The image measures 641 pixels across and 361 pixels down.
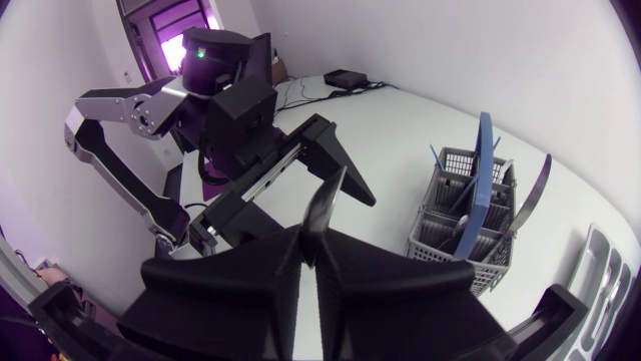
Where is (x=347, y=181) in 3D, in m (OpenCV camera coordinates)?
(0.032, 0.011, 0.200)

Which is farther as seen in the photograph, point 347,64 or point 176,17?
point 176,17

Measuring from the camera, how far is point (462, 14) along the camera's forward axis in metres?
0.464

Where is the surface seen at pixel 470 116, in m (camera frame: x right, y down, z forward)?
(0.545, -0.179, 0.630)

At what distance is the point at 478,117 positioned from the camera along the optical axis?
0.623m

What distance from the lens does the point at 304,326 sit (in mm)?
307

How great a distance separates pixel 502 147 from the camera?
476 mm

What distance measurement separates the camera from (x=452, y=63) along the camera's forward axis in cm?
61.6

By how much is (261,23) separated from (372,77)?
5.703 feet

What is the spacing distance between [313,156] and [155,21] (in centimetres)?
477.4

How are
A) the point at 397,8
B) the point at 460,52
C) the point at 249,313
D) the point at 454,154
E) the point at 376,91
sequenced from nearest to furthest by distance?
1. the point at 249,313
2. the point at 454,154
3. the point at 460,52
4. the point at 397,8
5. the point at 376,91

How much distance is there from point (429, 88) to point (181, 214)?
0.913 metres

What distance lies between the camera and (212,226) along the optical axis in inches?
6.14

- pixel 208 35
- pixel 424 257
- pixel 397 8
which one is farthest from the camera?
pixel 397 8

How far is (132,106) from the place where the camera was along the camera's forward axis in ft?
0.608

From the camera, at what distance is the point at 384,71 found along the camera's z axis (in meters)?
0.969

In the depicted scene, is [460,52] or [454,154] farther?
[460,52]

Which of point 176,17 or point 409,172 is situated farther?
point 176,17

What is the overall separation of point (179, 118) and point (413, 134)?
62.4cm

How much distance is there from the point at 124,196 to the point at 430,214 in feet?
1.645

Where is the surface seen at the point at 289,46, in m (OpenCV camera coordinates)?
(-0.187, -1.074, 1.794)

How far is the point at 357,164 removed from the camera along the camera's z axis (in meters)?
0.599

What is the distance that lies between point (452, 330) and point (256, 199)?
595mm
